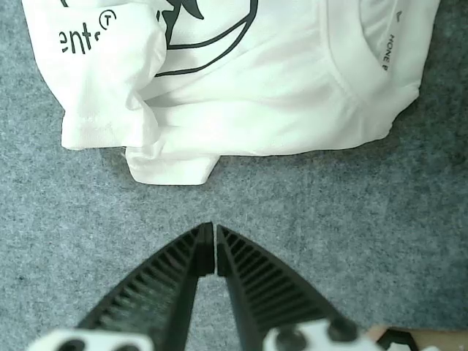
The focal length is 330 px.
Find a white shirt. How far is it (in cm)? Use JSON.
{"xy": [241, 88], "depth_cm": 19.5}
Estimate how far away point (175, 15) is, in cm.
20.6
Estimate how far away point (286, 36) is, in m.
0.185
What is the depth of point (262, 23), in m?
0.189
